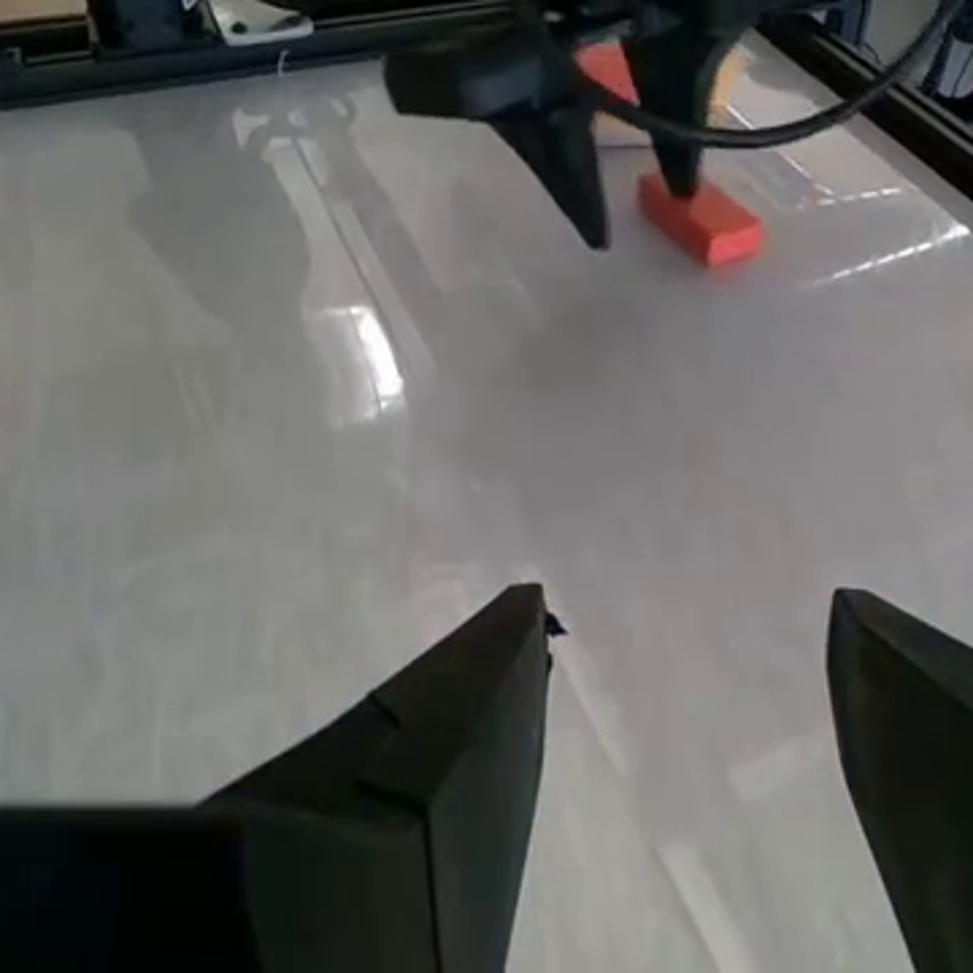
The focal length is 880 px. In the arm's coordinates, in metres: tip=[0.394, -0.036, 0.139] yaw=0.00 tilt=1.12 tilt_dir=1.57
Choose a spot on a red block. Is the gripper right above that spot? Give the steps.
Red block: pixel (709, 220)
Spot straight below the gripper: (630, 970)
Offset right in the picture ≈ 0.041 m
Offset up in the picture ≈ 0.307 m
Picture right, in the arm's axes = (cos(yaw), sin(yaw)) = (cos(0.00), sin(0.00)) = (1.000, 0.000)
Picture up, in the arm's axes = (-sin(yaw), cos(yaw)) = (0.000, 1.000)
Move = offset right × picture right + offset up × picture up = 0.041 × (1.000, 0.000) + 0.307 × (0.000, 1.000) = (0.041, 0.307) m
Goal = tip + move = (0.394, -0.036) + (0.041, 0.307) = (0.435, 0.271) m
Distance to move = √(0.041² + 0.307²) = 0.310 m
Lined up (within 0.02 m)? 0.310 ≥ 0.02, so no
